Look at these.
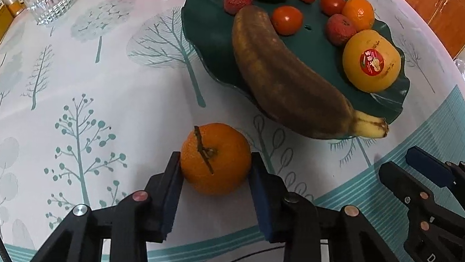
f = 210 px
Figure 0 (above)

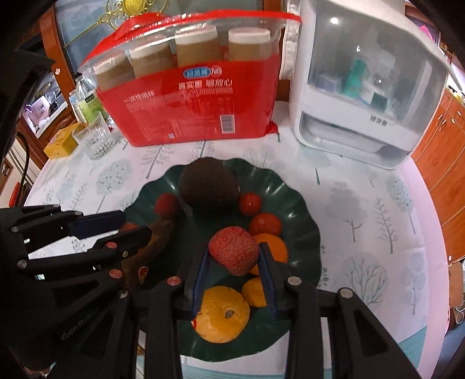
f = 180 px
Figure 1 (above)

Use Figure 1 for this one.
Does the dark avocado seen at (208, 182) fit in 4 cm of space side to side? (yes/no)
No
